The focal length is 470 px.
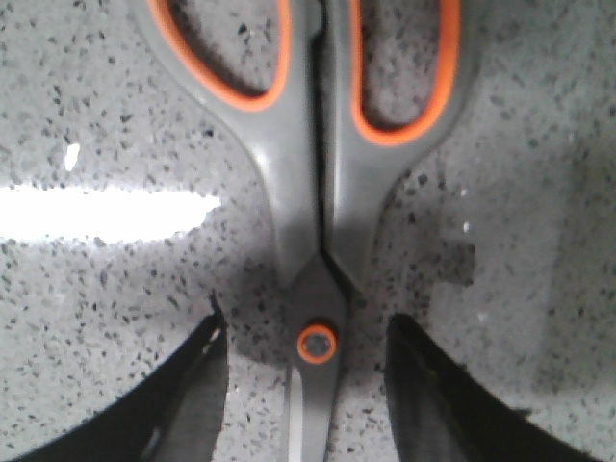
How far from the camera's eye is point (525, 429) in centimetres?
7.2

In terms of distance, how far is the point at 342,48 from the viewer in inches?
4.36

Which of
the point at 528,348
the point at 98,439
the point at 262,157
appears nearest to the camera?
the point at 98,439

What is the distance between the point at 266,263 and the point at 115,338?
0.155ft

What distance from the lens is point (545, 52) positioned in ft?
0.394

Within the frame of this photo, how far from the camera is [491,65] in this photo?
0.120 meters

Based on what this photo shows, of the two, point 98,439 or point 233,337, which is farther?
point 233,337

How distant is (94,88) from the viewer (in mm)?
118

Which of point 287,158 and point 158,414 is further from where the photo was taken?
point 287,158

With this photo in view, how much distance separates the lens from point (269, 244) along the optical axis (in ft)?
0.422

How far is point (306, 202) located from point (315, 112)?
22 mm

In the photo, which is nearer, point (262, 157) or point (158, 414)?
point (158, 414)

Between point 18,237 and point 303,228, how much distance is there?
0.076 m

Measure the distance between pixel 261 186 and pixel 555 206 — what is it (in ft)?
0.261

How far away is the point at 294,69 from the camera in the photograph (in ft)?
0.361

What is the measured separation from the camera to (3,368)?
13.3 centimetres

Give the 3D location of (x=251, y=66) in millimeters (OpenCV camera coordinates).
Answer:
(-15, -39, 119)

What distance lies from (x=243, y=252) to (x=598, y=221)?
0.097 m

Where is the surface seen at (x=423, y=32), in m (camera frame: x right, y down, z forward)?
(0.028, -0.047, 0.118)

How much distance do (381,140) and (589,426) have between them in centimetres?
11.0

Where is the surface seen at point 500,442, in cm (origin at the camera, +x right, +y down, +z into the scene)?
(2.7, 3.2, 6.8)

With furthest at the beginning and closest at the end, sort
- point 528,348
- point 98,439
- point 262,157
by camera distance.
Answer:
point 528,348
point 262,157
point 98,439

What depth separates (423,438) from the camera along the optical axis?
0.085 meters
